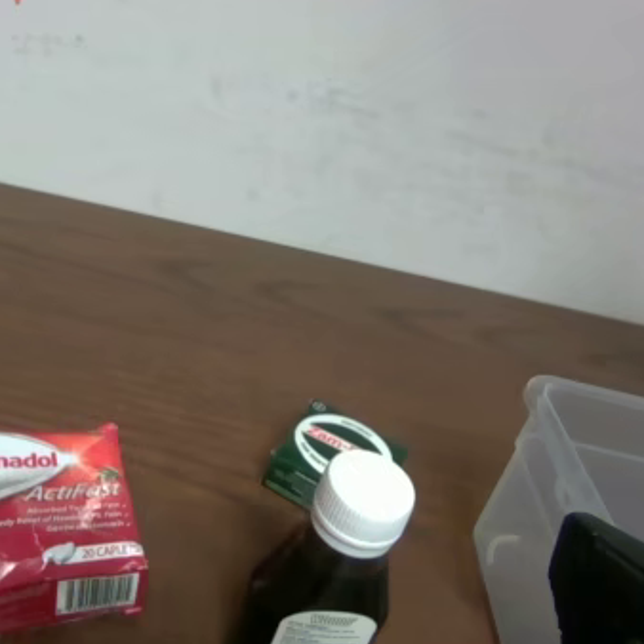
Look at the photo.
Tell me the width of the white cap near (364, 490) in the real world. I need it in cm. Approximately 2.9cm.
